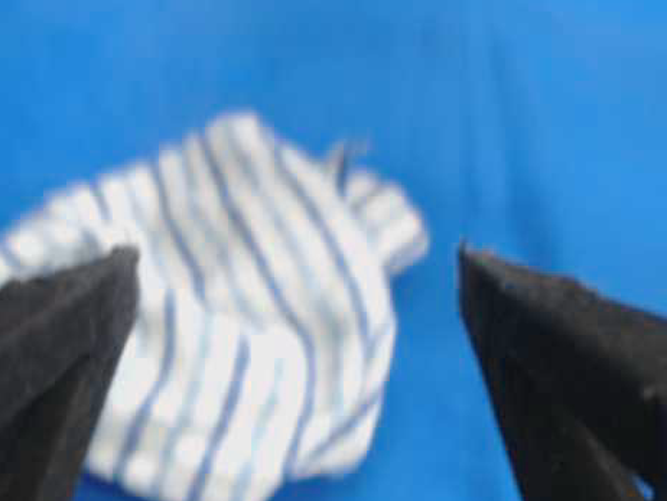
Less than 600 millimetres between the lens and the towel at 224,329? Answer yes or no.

yes

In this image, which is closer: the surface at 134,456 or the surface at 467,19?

surface at 134,456

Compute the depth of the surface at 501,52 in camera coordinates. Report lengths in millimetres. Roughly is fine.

472

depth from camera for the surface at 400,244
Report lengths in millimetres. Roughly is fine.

360

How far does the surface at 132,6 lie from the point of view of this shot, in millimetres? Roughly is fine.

477

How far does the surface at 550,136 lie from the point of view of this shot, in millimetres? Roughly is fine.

441

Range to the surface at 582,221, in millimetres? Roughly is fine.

413

